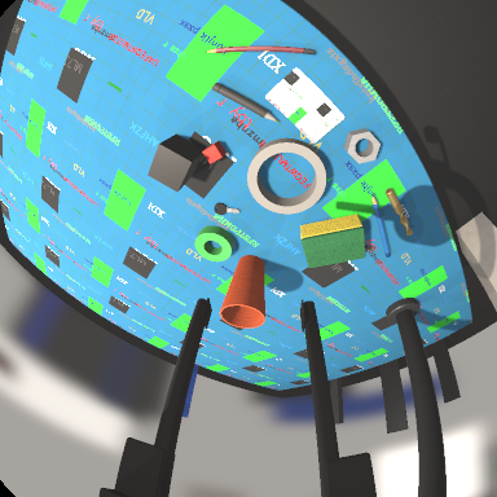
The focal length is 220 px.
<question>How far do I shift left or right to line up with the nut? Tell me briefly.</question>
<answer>132 millimetres right, approximately.</answer>
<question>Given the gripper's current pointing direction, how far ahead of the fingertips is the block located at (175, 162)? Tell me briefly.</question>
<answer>158 millimetres ahead.</answer>
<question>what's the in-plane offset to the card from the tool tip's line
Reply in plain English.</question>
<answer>Needs 49 millimetres right and 130 millimetres up to point at the card.</answer>
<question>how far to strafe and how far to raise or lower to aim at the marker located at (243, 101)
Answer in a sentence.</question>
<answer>The move is 23 millimetres left and 134 millimetres up.</answer>
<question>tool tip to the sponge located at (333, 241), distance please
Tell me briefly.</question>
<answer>Something like 208 millimetres.</answer>
